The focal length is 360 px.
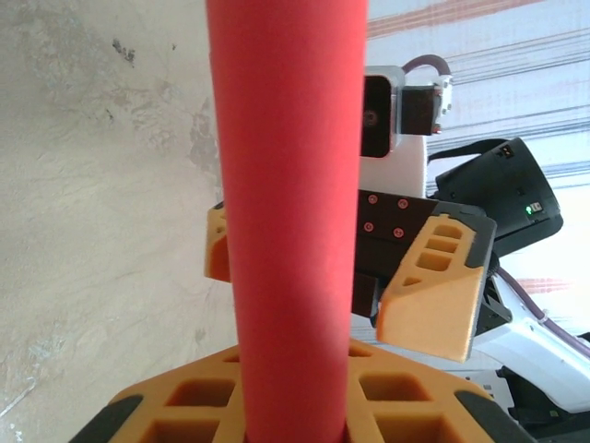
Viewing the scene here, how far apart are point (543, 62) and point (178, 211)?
607mm

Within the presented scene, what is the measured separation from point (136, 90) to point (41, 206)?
0.164 metres

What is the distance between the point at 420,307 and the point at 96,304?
257 mm

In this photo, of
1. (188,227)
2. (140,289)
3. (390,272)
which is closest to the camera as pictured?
(390,272)

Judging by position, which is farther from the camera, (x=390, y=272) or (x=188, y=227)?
(x=188, y=227)

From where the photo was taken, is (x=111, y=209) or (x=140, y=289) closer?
(x=111, y=209)

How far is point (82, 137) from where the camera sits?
0.926ft

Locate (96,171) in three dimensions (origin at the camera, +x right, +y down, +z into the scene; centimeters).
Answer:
(-16.0, -3.9, 29.2)

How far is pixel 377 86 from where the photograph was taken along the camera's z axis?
170mm

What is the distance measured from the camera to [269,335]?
0.047m

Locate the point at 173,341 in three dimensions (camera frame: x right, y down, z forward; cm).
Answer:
(-12.1, 12.6, 37.0)

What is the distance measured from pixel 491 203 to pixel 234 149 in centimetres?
22.5

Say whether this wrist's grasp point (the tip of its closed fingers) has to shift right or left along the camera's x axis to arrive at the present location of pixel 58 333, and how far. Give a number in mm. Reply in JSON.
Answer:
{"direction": "left", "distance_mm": 160}

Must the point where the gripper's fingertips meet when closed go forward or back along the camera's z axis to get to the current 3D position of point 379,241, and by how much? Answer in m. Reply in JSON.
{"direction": "forward", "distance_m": 0.094}

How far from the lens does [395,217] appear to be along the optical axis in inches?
7.15

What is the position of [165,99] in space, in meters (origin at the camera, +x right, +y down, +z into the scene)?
(-0.141, -0.135, 0.402)

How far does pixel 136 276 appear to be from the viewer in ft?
1.073

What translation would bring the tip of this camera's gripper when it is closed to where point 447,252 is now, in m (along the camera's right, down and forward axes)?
(0.059, -0.022, 0.043)

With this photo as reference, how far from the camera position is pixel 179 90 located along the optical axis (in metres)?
0.433

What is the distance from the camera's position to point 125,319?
1.007 ft

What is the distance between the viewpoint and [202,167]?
470 millimetres

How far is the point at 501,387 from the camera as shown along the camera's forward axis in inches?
16.99

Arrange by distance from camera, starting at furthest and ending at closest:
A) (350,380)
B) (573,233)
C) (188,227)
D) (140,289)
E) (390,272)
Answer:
1. (573,233)
2. (188,227)
3. (140,289)
4. (390,272)
5. (350,380)

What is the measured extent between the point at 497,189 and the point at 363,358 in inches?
7.49

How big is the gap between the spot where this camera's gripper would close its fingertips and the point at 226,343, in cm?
41.9

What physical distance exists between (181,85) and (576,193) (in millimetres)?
624

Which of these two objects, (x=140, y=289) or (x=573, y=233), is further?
(x=573, y=233)
